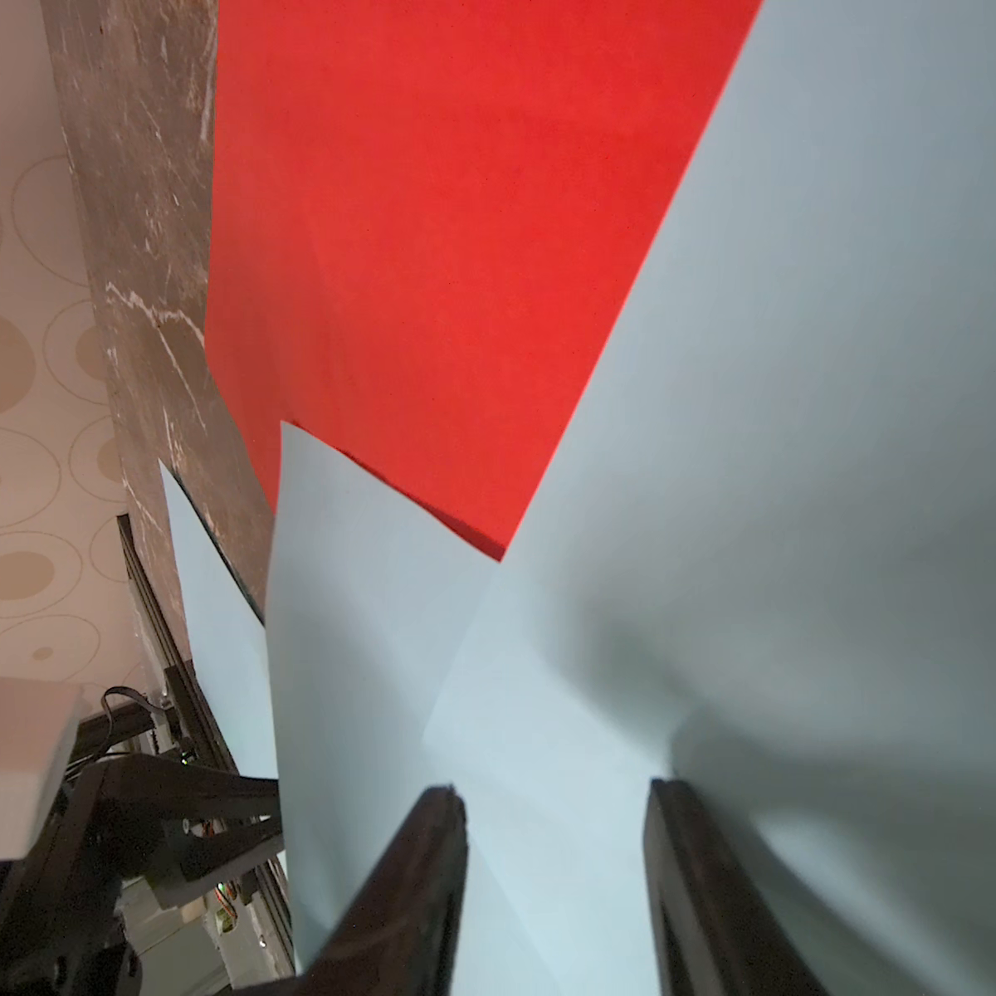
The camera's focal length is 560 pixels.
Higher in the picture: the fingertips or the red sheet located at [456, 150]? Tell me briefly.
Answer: In the picture, the red sheet located at [456, 150] appears higher than the fingertips.
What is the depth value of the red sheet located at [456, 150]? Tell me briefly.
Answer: Somewhere near 0.104 meters.
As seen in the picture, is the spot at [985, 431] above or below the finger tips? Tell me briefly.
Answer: In the picture, the spot at [985, 431] is above the finger tips.
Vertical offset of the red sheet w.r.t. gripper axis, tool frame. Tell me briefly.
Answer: Roughly 0.095 meters up.
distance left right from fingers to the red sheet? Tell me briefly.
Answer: It's 0.019 meters to the left.
